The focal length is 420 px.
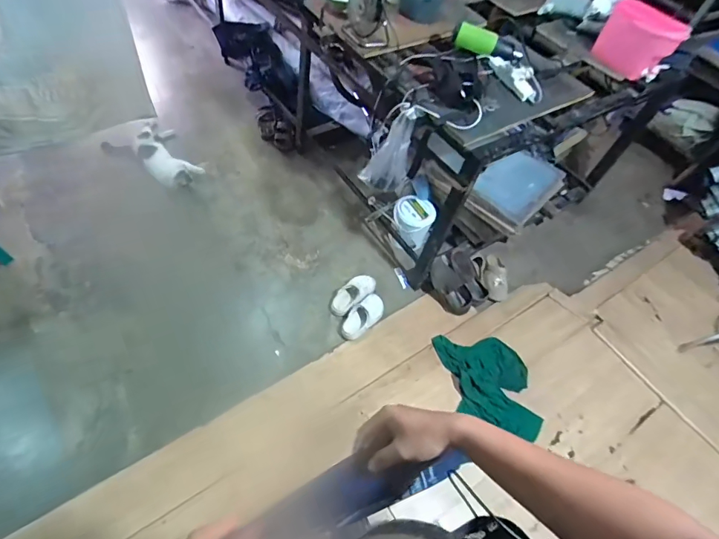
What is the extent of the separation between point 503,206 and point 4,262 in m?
2.343

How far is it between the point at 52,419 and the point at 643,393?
7.877ft

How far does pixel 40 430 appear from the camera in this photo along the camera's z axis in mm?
1479

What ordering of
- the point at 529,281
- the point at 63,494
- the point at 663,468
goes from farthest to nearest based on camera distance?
the point at 529,281
the point at 663,468
the point at 63,494

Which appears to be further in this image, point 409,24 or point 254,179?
point 254,179

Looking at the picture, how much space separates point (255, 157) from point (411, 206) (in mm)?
1012

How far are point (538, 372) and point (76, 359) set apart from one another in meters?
1.930

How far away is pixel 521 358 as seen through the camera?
184.6cm

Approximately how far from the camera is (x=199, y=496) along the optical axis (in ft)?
4.589

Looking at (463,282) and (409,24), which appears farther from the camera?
(463,282)

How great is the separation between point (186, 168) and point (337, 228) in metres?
0.849

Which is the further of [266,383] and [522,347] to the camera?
[522,347]

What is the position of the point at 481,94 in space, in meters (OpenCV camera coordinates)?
(0.372, -0.539, 1.328)

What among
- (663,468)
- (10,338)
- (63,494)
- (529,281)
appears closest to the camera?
(63,494)

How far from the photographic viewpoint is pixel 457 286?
76.45 inches

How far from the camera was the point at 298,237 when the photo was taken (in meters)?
2.078

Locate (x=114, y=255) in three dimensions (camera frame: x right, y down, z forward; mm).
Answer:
(-1172, -66, 1933)

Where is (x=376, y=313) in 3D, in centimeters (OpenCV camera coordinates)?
(7.2, 19.3, 185.1)

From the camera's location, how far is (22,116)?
175.2 cm

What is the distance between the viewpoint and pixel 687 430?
1.867 meters

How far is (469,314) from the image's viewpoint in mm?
1921

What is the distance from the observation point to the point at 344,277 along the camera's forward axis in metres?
2.002

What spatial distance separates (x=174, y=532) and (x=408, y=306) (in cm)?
125.2
